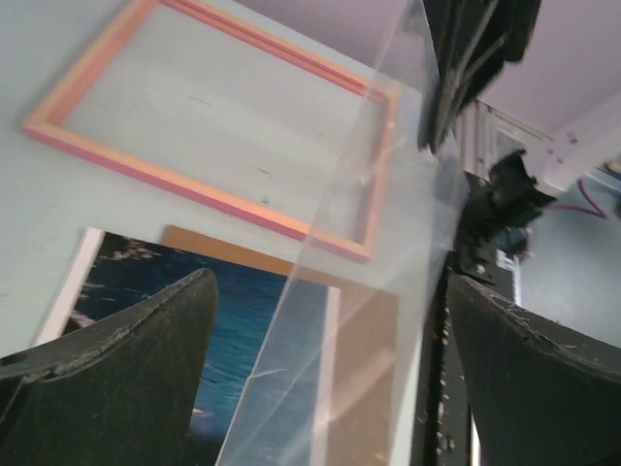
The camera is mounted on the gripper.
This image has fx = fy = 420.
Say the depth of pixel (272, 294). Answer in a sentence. Relative to the camera, pixel (272, 294) sits at a depth of 0.501 metres.
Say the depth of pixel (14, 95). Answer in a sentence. Relative to the camera, pixel (14, 95) sits at a depth of 0.516 metres.
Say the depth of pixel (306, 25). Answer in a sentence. Relative to the camera, pixel (306, 25) sits at a depth of 0.782 metres.
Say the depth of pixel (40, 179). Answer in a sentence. Relative to the camera, pixel (40, 179) sits at a depth of 0.479 metres.
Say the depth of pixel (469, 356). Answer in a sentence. Relative to the camera, pixel (469, 356) sits at a depth of 0.121 metres.
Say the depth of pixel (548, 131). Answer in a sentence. Relative to the camera, pixel (548, 131) sits at a depth of 0.848 metres.
